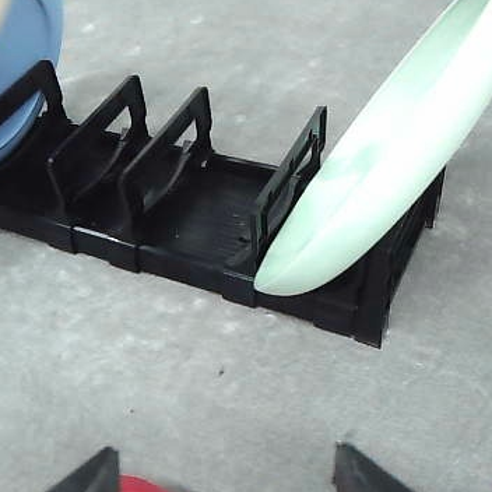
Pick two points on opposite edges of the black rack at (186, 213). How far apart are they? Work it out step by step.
Actual size ~ 12.3 cm
Edge pixels: (140, 270), (194, 91)
Apparent size = sqrt((194 - 140)**2 + (270 - 91)**2) = 187 px
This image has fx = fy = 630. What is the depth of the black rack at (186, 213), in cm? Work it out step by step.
Distance from the camera = focal length * actual size / apparent size = 630 * 12.3 / 187 = 41.4 cm
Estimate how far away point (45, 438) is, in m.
0.355
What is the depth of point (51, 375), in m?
0.381
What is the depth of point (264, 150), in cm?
49.1
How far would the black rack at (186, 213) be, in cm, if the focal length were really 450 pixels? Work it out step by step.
Distance from the camera = focal length * actual size / apparent size = 450 * 12.3 / 187 = 29.6 cm
